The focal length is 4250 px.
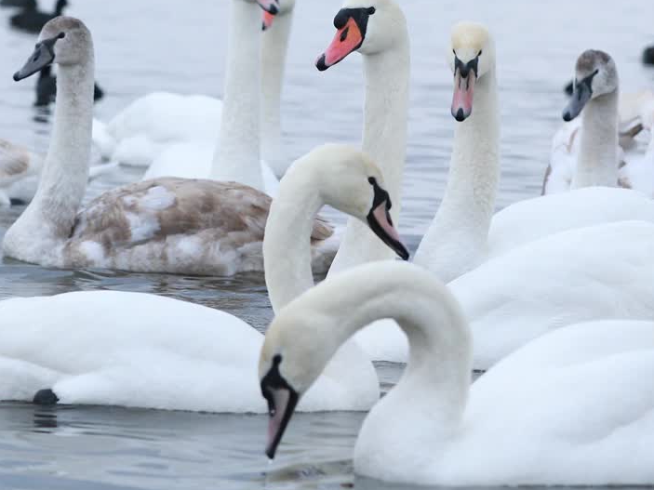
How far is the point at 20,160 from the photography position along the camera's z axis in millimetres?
28718

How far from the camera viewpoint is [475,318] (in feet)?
58.2

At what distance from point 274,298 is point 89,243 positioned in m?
7.16

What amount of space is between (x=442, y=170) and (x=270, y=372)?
1997 cm

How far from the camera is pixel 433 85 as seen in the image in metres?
47.9

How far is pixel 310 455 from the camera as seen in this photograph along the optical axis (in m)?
14.7

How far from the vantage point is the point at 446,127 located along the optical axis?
39.4 m

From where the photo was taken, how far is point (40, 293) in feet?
70.1

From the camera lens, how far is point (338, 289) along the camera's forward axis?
1315cm

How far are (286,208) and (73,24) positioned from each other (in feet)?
25.3

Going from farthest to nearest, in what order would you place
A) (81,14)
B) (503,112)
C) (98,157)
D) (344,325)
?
(81,14) → (503,112) → (98,157) → (344,325)

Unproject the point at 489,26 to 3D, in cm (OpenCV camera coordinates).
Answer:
(259, -347, 6769)

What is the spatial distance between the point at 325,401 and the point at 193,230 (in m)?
6.92

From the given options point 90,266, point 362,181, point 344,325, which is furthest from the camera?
point 90,266

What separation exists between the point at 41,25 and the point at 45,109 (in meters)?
18.8

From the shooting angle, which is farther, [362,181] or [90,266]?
[90,266]

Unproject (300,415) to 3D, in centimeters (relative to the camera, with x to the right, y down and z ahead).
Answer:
(-10, 64, 1600)

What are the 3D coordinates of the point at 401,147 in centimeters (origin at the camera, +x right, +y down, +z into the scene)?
(35, -46, 2006)

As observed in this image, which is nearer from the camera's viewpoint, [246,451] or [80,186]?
[246,451]

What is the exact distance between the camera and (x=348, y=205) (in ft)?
51.7

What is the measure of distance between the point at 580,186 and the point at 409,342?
35.0 ft

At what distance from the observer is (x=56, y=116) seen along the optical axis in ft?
79.0

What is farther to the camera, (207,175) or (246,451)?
(207,175)
